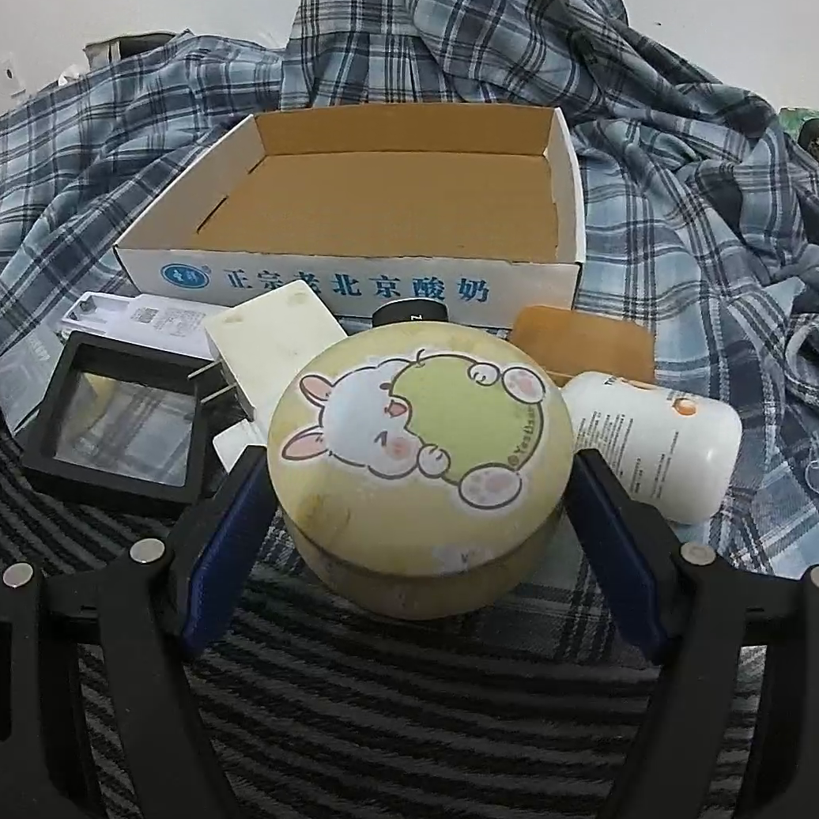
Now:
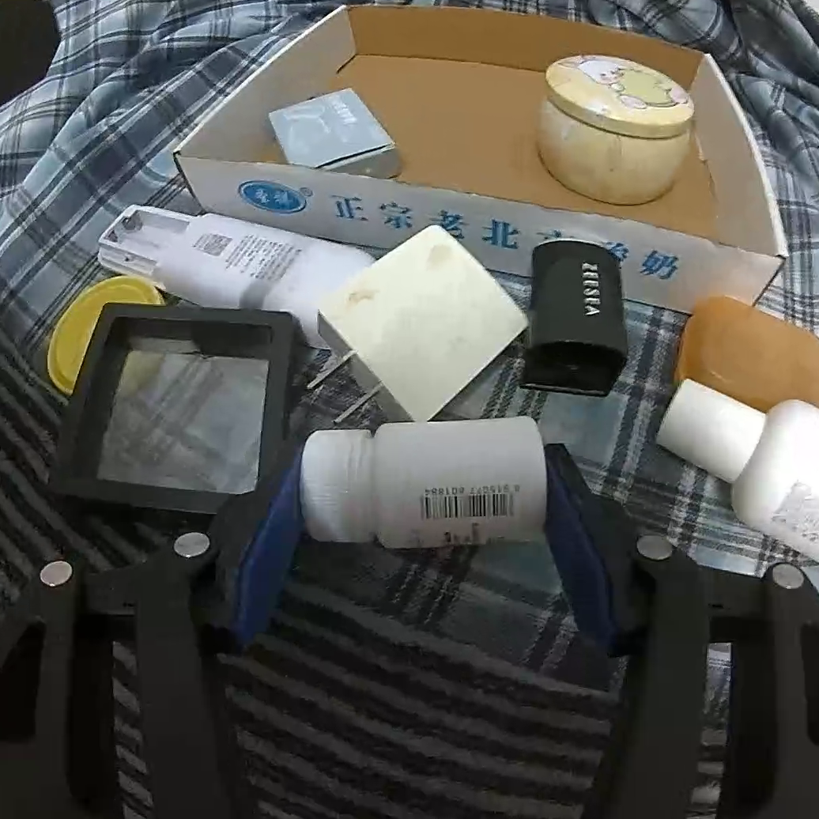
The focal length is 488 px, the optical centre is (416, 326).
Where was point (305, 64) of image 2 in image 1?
[221, 168]
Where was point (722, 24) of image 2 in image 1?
[579, 77]
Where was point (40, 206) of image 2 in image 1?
[15, 295]
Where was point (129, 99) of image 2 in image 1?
[83, 206]
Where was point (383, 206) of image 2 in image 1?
[260, 274]
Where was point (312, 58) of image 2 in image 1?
[226, 162]
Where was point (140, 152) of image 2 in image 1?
[92, 250]
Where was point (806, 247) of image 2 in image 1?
[649, 256]
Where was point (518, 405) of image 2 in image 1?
hidden
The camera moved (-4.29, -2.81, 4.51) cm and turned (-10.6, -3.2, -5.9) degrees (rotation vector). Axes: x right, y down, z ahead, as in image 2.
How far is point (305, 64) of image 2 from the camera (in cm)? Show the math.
In image 1: (221, 168)
Lens distortion: too large to triangulate
Estimated depth ≈ 24.8 cm
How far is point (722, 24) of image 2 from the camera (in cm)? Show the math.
In image 1: (579, 77)
Lens distortion: too large to triangulate
Estimated depth ≈ 23.1 cm
